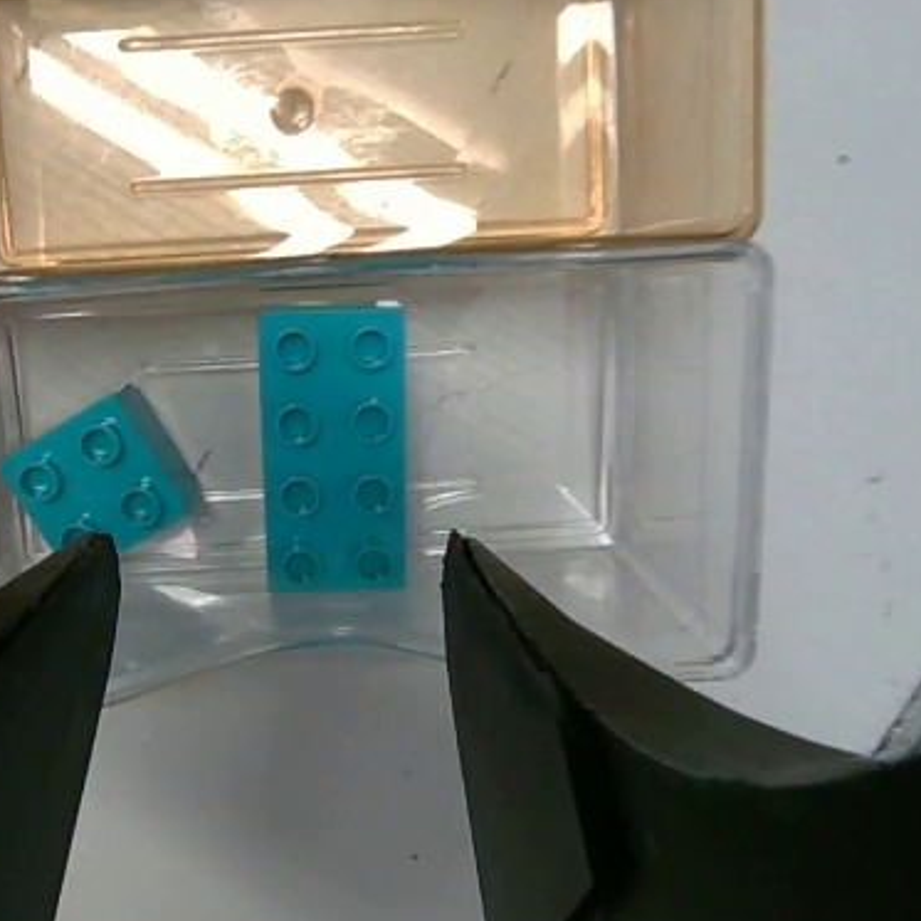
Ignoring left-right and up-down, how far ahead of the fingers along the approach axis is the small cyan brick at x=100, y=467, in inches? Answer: 2.0 in.
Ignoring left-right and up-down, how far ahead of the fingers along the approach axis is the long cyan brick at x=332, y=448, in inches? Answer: 2.0 in.
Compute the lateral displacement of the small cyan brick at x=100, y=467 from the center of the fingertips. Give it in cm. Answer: 4.2 cm to the left.
